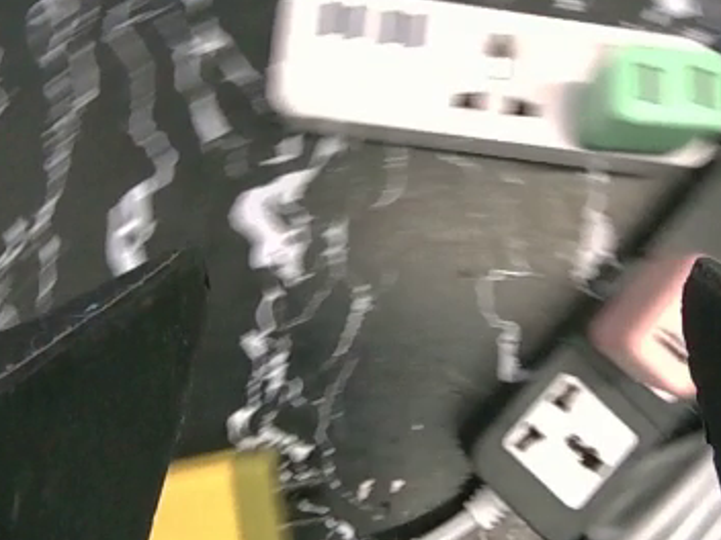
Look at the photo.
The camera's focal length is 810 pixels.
the yellow plug located at (222, 534) distance to camera (centimetres): 26.4
L/R of the yellow plug located at (222, 534) w.r.t. gripper: left
forward distance from fingertips along the approach axis to the green plug located at (654, 99) (centimetres): 9.6
